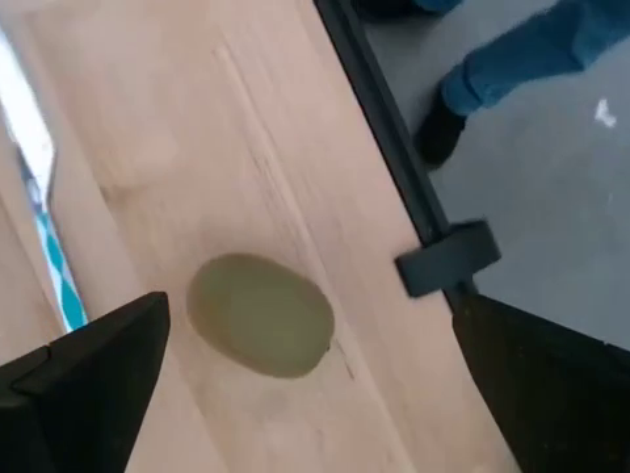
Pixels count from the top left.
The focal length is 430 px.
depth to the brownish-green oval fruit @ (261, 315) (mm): 180
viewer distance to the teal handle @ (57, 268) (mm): 210
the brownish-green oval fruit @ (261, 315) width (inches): 2
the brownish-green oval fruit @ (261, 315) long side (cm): 7
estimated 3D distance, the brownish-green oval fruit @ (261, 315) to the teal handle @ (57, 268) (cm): 11
